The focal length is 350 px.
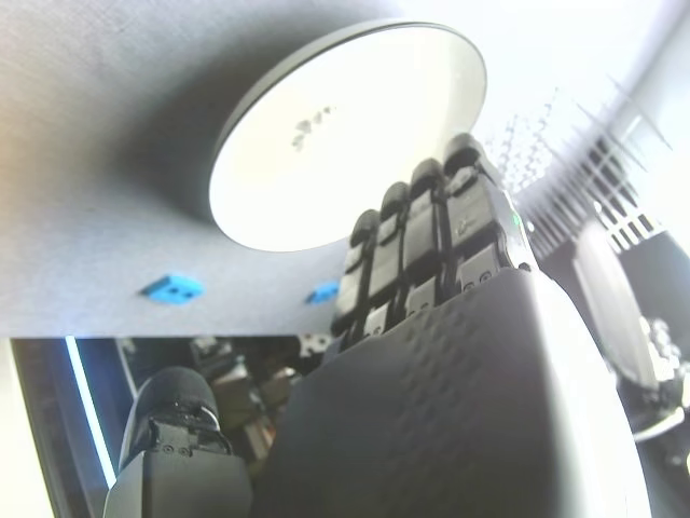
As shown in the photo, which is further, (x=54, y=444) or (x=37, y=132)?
(x=54, y=444)

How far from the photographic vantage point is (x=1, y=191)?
0.500 ft

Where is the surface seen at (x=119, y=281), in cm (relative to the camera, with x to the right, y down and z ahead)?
(-17.9, 0.4, 25.3)

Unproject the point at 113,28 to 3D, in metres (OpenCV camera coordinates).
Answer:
(-0.090, -0.087, 0.122)

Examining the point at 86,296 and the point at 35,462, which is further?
the point at 35,462

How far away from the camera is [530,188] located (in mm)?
567

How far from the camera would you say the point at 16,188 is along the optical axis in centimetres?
15.5

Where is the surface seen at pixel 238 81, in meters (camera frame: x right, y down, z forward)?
(-0.061, -0.091, 0.166)

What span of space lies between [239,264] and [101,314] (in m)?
0.111

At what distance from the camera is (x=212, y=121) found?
0.582ft

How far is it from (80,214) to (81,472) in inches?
15.93

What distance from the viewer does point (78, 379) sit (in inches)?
18.34

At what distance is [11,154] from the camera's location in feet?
0.464

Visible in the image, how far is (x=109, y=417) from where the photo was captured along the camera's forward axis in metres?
0.485

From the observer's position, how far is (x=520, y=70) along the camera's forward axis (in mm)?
275

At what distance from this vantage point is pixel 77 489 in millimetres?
406

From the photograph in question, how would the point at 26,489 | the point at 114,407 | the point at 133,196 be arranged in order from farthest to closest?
1. the point at 114,407
2. the point at 26,489
3. the point at 133,196

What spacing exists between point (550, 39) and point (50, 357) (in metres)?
0.637

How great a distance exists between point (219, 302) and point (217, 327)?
0.076m

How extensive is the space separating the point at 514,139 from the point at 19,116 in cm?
39.1

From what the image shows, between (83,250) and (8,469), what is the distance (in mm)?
336

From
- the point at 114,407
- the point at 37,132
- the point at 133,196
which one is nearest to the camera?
the point at 37,132

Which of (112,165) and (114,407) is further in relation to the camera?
(114,407)
